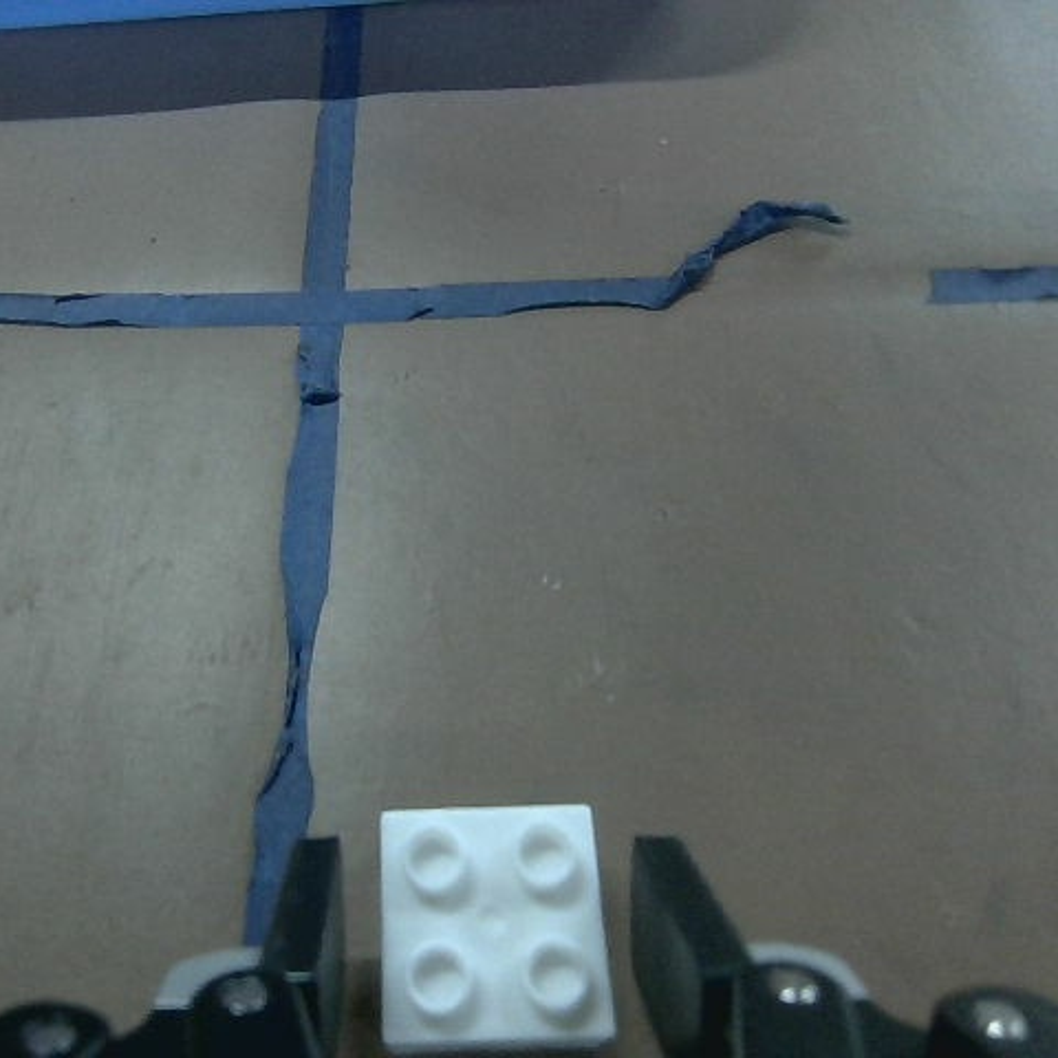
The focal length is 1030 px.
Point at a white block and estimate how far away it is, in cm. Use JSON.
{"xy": [490, 891], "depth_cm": 14.7}
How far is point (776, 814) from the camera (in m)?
0.171
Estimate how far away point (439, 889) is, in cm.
14.5
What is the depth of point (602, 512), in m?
0.203
